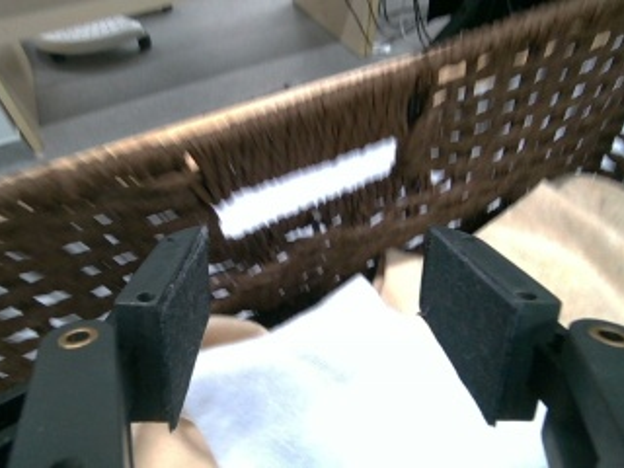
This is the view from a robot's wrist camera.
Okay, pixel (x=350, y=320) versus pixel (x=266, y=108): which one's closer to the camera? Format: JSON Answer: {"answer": "pixel (x=266, y=108)"}
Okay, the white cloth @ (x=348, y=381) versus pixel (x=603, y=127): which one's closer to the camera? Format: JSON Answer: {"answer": "white cloth @ (x=348, y=381)"}
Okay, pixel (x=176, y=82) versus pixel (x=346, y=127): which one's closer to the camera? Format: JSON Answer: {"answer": "pixel (x=346, y=127)"}
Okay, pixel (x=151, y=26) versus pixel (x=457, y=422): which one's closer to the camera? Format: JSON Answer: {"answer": "pixel (x=457, y=422)"}
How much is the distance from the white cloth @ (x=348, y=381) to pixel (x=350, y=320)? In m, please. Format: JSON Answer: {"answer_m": 0.022}
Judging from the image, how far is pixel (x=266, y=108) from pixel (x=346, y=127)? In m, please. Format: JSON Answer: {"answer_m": 0.030}
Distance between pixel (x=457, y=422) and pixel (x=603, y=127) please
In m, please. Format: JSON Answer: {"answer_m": 0.176}
